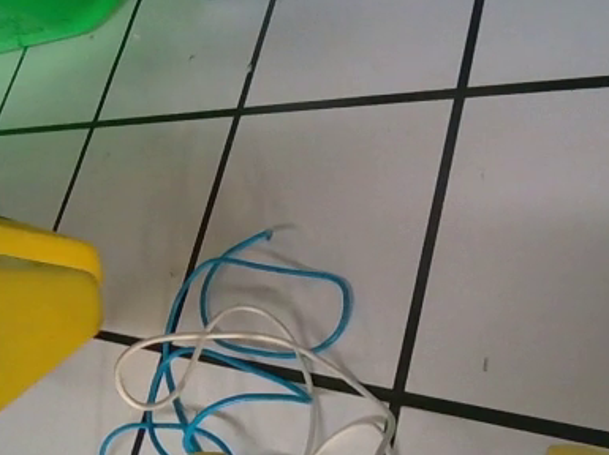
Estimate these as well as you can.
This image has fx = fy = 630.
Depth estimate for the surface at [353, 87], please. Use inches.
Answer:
9.1
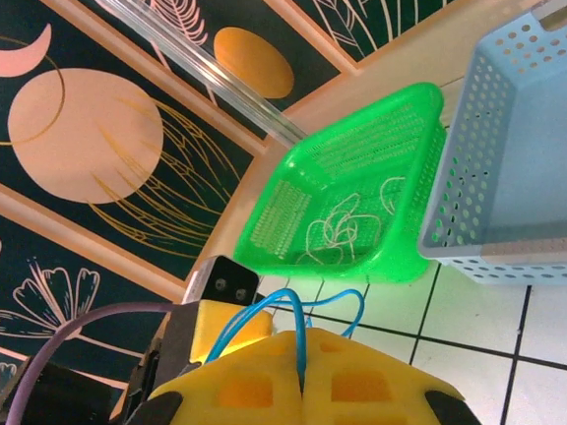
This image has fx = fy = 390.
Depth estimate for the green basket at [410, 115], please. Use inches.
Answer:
19.7
